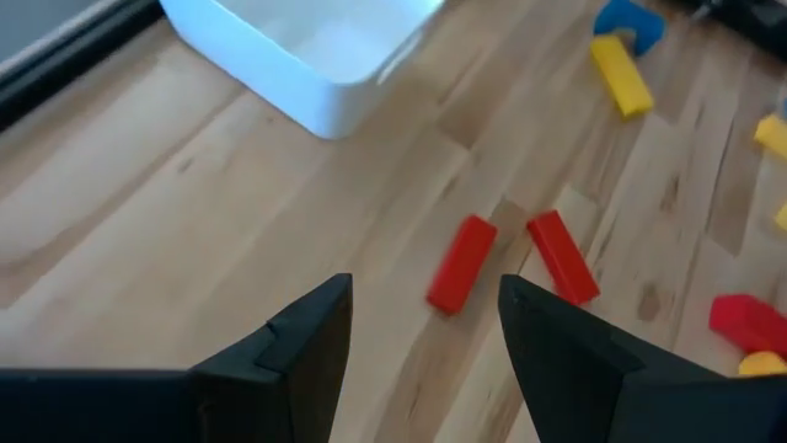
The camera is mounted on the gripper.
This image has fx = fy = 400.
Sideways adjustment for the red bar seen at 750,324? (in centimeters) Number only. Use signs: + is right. 26.8
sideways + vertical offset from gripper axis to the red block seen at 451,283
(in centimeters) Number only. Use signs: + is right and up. [2.9, -8.2]
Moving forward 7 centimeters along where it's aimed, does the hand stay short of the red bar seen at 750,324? yes
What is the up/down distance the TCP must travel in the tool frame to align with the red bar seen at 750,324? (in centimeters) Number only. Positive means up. -12.4
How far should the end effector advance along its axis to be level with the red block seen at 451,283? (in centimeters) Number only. 15.8
